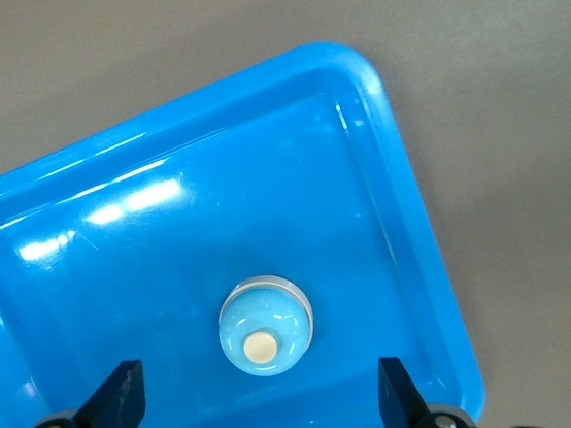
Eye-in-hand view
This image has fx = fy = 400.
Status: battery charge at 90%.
[request] i need the depth for the point at (308, 391)
[reply] Around 28.3 cm.
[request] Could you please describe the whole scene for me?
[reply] A shiny blue tray rests on a plain grey-brown surface. Inside it is a rounded light blue object with a pale rim and a cream-coloured round spot on top. Two black gripper fingers reach in from the bottom edge of the photo.
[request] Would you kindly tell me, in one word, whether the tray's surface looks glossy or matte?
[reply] Glossy
[request] depth of the point at (484, 236)
[reply] Around 25.7 cm.
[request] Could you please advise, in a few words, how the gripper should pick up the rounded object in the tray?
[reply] Gently, by its opposite sides.
[request] What's the distance to the blue bell seen at (266, 325) from the camera position?
[reply] Around 24.1 cm.
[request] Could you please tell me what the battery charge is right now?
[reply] It is at 90%.
[request] How far is it from the point at (308, 391) over to the blue bell seen at (266, 325)?
[reply] Around 7.8 cm.
